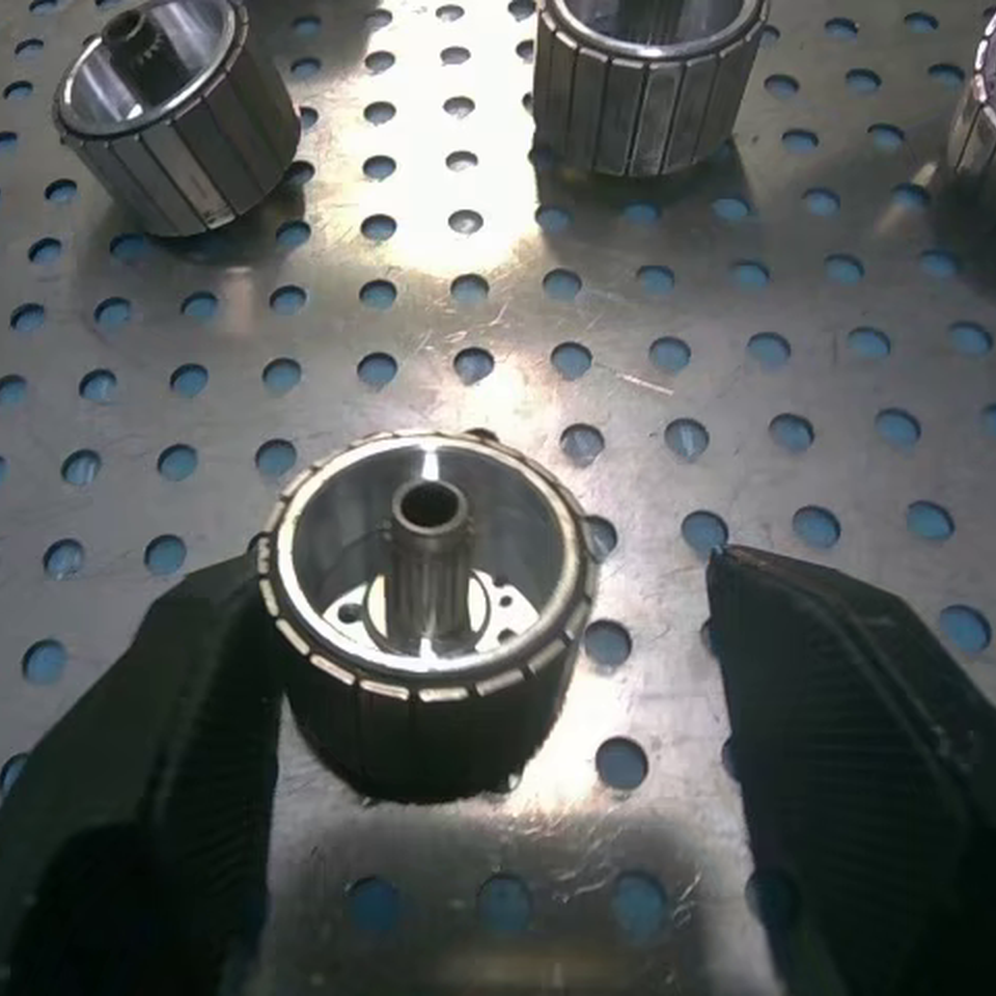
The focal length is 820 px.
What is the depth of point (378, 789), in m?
0.10
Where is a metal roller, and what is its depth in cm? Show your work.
Pixel: (638, 77)
Opposite edges: (534, 88), (743, 88)
Size in the image = 743 - 534 = 209 px
Physical size ≈ 3.6 cm
Distance from the camera = focal length * physical size / size in the image = 820 * 3.6 / 209 = 14.1 cm
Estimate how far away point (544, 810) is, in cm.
9.7
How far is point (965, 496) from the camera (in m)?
0.11
